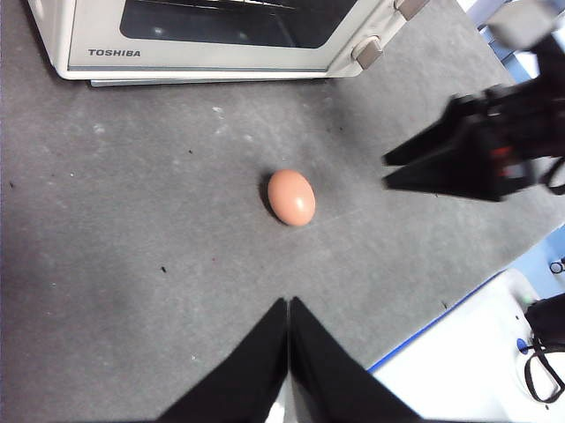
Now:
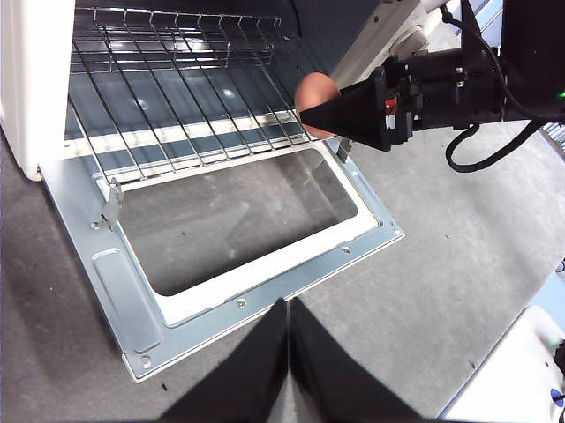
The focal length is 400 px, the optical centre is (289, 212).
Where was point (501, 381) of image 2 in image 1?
[471, 323]
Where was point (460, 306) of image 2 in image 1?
[440, 255]
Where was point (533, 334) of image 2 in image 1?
[508, 291]
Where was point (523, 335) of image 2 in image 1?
[498, 291]
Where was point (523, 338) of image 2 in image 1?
[498, 293]
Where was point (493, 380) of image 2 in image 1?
[462, 320]
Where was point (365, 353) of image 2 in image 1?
[345, 277]
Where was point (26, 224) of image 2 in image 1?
[54, 121]
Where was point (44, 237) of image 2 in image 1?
[68, 134]
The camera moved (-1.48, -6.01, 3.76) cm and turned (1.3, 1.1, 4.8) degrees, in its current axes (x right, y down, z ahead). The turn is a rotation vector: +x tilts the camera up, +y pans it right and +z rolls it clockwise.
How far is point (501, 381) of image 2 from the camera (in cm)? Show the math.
Match in image 1: (471, 323)
Lens distortion: small
With the camera's turn undone = (471, 323) rotated by (-1.3, -1.1, -4.8) degrees = (472, 317)
Disparity in y = 317 − 381 = -64 px
Pixels from centre = 317 − 212 = 105 px
Depth = (focal length × move down − pixels from centre × move ahead) ÷ disparity = (400 × (-6.01) − 105 × 3.76) ÷ (-64) = (-2404 − 394.8) ÷ (-64) = -2798.8 ÷ (-64) = 43.7 cm
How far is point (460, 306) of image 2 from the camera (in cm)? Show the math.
Match in image 1: (440, 255)
Lens distortion: small
With the camera's turn undone = (440, 255) rotated by (-1.3, -1.1, -4.8) degrees = (435, 251)
Disparity in y = 251 − 306 = -55 px
Pixels from centre = 251 − 212 = 39 px
Depth = (focal length × move down − pixels from centre × move ahead) ÷ disparity = (400 × (-6.01) − 39 × 3.76) ÷ (-55) = (-2404 − 146.64) ÷ (-55) = -2550.64 ÷ (-55) = 46.4 cm
